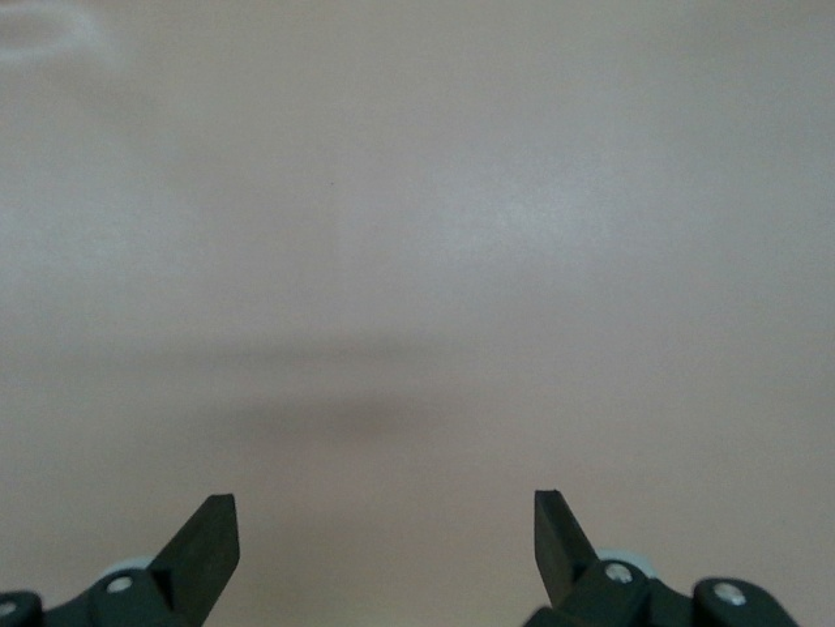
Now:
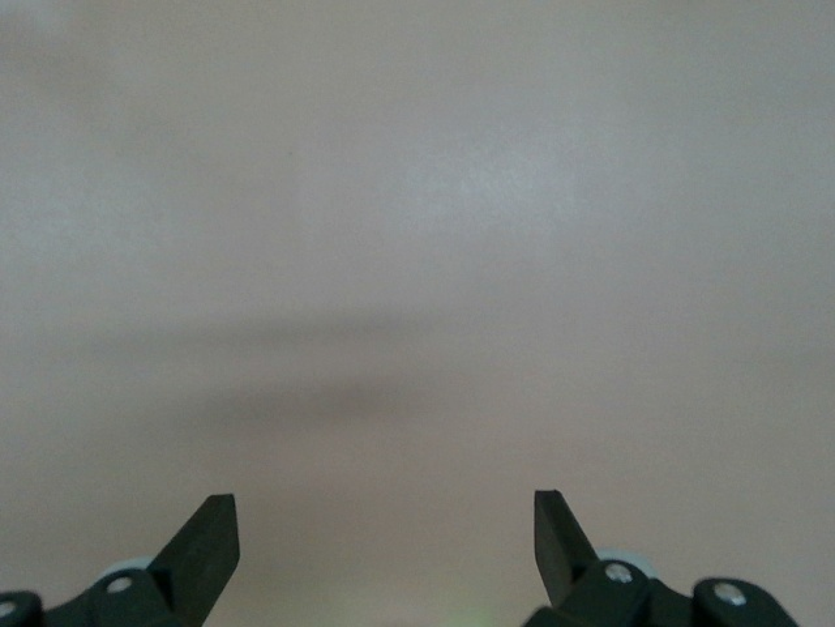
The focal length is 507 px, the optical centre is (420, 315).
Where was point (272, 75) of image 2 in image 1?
[317, 110]
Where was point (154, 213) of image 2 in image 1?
[199, 239]
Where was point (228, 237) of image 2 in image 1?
[269, 263]
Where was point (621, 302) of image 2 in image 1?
[656, 336]
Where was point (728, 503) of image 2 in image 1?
[768, 547]
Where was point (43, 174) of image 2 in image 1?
[98, 200]
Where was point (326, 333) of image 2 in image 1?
[361, 360]
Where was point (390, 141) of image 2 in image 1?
[429, 174]
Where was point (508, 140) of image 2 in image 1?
[544, 175]
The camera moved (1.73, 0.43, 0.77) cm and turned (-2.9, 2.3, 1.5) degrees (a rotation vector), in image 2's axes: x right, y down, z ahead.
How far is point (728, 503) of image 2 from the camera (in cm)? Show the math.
Same point in image 1: (768, 547)
Lens distortion: small
With the camera's turn undone = (768, 547) rotated by (2.9, -2.3, -1.5) degrees = (737, 503)
Shift in x = 737 − 728 = 9 px, too small to triangulate
Depth by eye ≈ 66.8 cm
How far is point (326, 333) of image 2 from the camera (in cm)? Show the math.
Same point in image 1: (361, 360)
Lens distortion: small
With the camera's turn undone = (361, 360) rotated by (2.9, -2.3, -1.5) degrees = (341, 336)
Shift in x = 341 − 326 = 15 px
Pixels from centre = 341 − 420 = -79 px
Depth = (focal length × move right − pixels from centre × move ahead) / shift = (507 × 1.73 − (-79) × 0.77) / 15 = (877.11 − (-60.83)) / 15 = 937.94 / 15 = 62.5 cm
